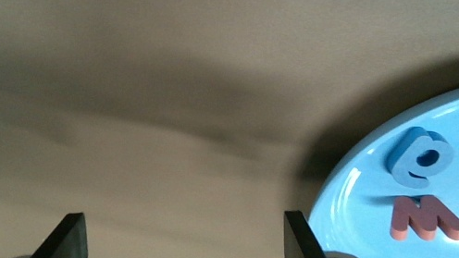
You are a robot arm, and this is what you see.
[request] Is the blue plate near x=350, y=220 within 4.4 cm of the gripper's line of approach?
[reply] no
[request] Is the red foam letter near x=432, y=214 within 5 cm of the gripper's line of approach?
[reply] no
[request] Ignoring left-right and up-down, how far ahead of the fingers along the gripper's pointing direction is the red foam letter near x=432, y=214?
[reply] about 2.4 cm
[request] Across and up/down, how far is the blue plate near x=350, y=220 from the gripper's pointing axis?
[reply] right by 9.5 cm; down by 2.5 cm
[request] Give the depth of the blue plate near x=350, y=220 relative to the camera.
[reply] about 21.3 cm
